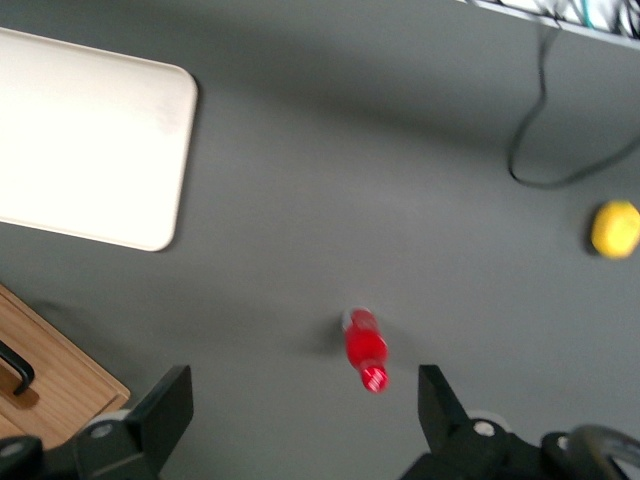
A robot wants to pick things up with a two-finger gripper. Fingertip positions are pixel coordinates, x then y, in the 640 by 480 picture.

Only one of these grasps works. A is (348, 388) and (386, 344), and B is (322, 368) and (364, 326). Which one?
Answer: A

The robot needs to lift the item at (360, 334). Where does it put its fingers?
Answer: [[342, 364], [400, 368]]

